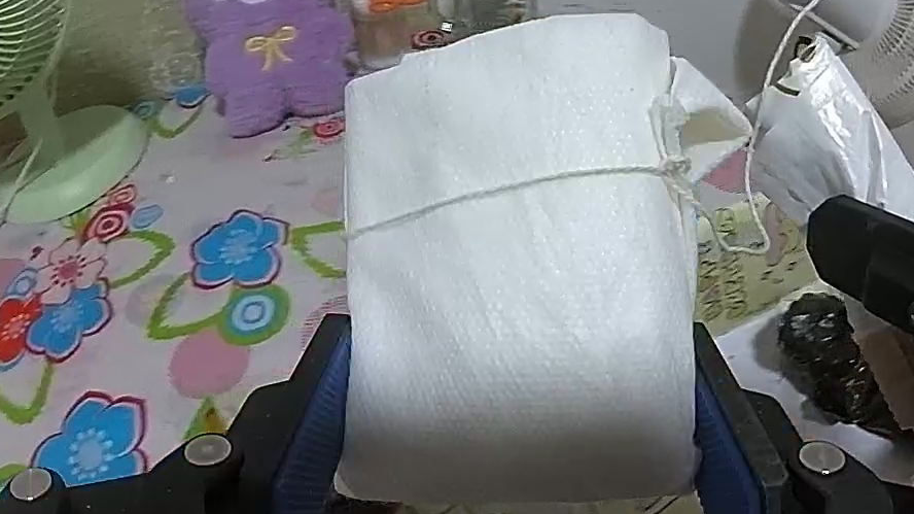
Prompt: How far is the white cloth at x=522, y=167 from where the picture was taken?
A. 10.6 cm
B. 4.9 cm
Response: A.

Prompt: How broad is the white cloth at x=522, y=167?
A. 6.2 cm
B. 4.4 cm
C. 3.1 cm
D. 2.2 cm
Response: A.

